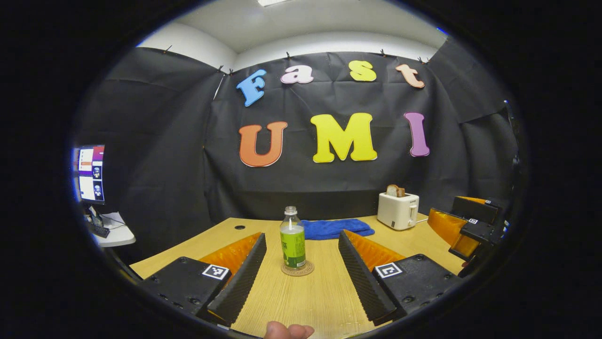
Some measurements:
* **the spot at pixel [246, 278] observed depth:** 8 centimetres
* **the spot at pixel [217, 206] observed depth:** 80 centimetres
* **the spot at pixel [393, 102] observed depth:** 71 centimetres
* **the spot at pixel [210, 260] observed depth:** 8 centimetres
* **the spot at pixel [251, 158] observed depth:** 79 centimetres
* **the spot at pixel [335, 173] observed depth:** 73 centimetres
* **the spot at pixel [217, 206] distance from the spot at pixel [246, 278]:** 87 centimetres
* **dist the spot at pixel [393, 102] to the spot at pixel [331, 78]:** 43 centimetres
